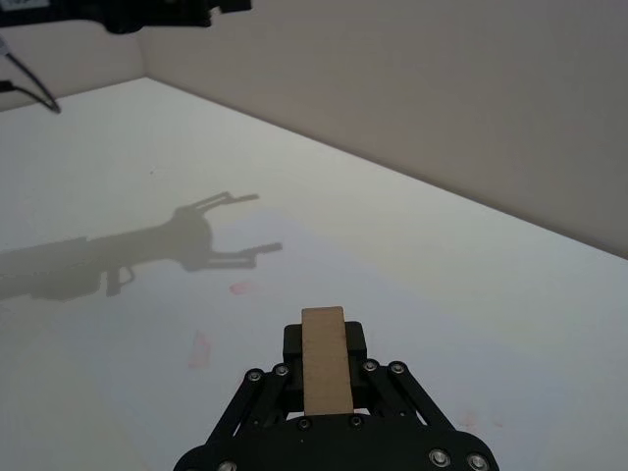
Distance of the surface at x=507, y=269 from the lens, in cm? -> roughly 33cm
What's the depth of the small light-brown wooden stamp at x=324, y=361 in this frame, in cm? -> roughly 14cm
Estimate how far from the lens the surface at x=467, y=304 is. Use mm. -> roughly 300mm
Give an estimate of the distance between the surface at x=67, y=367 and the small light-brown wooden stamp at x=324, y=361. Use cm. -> roughly 21cm
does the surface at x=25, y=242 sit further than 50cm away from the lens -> no
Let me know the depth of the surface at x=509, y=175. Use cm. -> roughly 38cm
